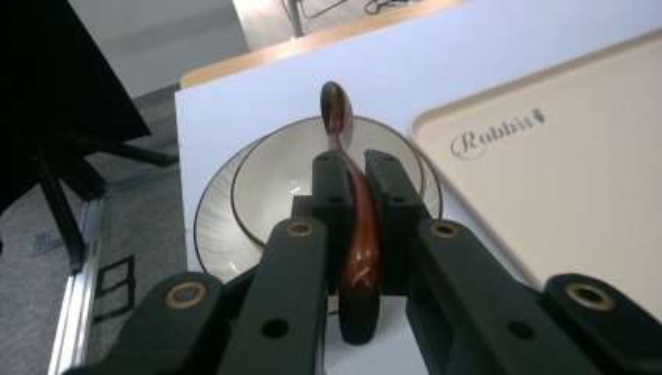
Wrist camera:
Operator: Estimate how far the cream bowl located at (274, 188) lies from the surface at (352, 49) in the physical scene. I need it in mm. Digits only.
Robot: 293
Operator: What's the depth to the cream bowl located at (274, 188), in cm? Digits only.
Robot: 24.9
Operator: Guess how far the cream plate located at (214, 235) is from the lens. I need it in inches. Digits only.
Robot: 9.7
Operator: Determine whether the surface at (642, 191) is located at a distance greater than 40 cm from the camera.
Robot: No.
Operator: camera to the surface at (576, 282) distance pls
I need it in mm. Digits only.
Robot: 63
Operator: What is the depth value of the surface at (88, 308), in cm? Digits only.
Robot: 99.8
